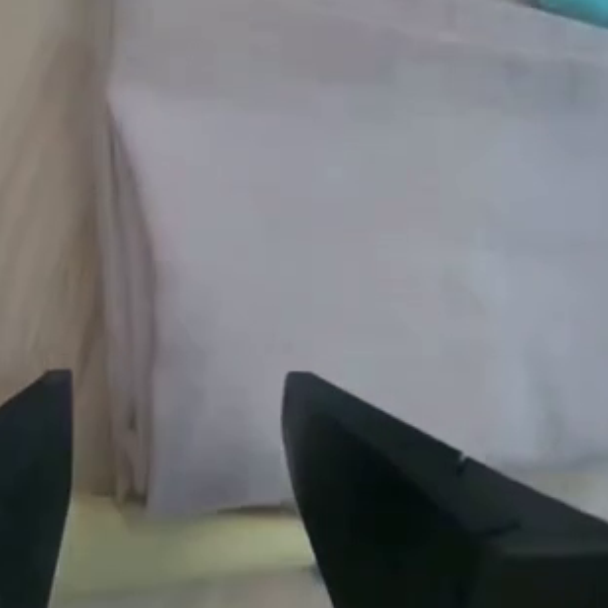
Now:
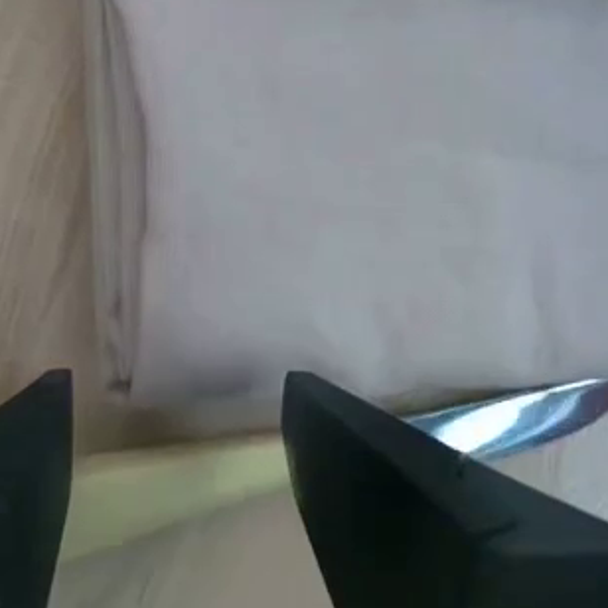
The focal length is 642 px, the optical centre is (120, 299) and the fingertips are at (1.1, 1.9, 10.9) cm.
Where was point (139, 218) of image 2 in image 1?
[148, 330]
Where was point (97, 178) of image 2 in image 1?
[110, 294]
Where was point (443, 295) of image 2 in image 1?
[443, 384]
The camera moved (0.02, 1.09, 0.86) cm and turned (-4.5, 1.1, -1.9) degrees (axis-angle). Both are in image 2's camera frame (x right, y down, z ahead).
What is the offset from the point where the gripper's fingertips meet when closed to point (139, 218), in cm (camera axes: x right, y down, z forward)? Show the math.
Match in image 1: (148, 330)
Lens distortion: small
Without the rotation = (148, 330) rotated by (4.5, -1.1, 1.9) degrees = (135, 280)
Parallax in y = 280 - 218 = 62 px
Pixels from centre = 280 - 299 = -19 px
Depth = (focal length * move down - pixels from centre * move ahead) / parallax = (642 * 1.09 - (-19) * 0.86) / 62 = (699.78 - (-16.34)) / 62 = 716.12 / 62 = 11.6 cm
Right of the camera = (x - centre x) * depth / focal length = (139 - 120) * 11.6 / 642 = 0.3 cm
Down from the camera = (y - centre y) * depth / focal length = (218 - 299) * 11.6 / 642 = -1.5 cm
From the fingertips = (right, down, depth) - fingertips = (0.3, -1.5, 11.6) - (1.1, 1.9, 10.9) = (-0.8, -3.4, 0.7) cm
Between the fingers? no
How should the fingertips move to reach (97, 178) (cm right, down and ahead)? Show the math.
Match in image 1: (110, 294)
Lens distortion: small
Without the rotation = (110, 294) rotated by (4.5, -1.1, 1.9) degrees = (99, 243)
Parallax in y = 243 - 178 = 65 px
Pixels from centre = 243 - 299 = -56 px
Depth = (focal length * move down - pixels from centre * move ahead) / parallax = (642 * 1.09 - (-56) * 0.86) / 65 = (699.78 - (-48.16)) / 65 = 747.94 / 65 = 11.5 cm
Right of the camera = (x - centre x) * depth / focal length = (97 - 120) * 11.5 / 642 = -0.4 cm
Down from the camera = (y - centre y) * depth / focal length = (178 - 299) * 11.5 / 642 = -2.2 cm
From the fingertips = (right, down, depth) - fingertips = (-0.4, -2.2, 11.5) - (1.1, 1.9, 10.9) = (-1.5, -4.1, 0.6) cm
Between the fingers? no
